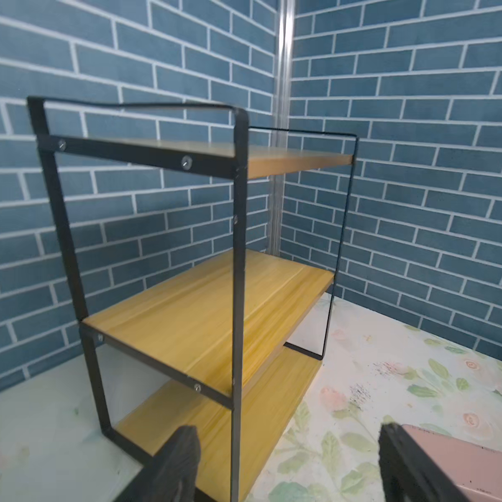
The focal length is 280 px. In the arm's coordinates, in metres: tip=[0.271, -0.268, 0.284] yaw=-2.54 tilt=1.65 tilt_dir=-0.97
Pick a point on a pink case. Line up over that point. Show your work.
Pink case: pixel (490, 475)
Where the gripper would land: below the image
Offset right in the image ≈ 0.269 m
Offset up in the image ≈ 0.160 m
Image right, in the arm's axes = (cos(yaw), sin(yaw)) = (cos(-2.54), sin(-2.54)) = (-0.824, -0.566)
Image up, in the arm's axes = (-sin(yaw), cos(yaw)) = (0.566, -0.824)
Move = offset right · image right + offset up · image up = 0.269 · (-0.824, -0.566) + 0.160 · (0.566, -0.824) = (-0.131, -0.284) m
New position = tip + move = (0.271, -0.268) + (-0.131, -0.284) = (0.140, -0.552) m
Distance to move = √((-0.131)² + (-0.284)²) = 0.313 m
Lined up before moving (within 0.02 m)? 0.313 ≥ 0.02, so no
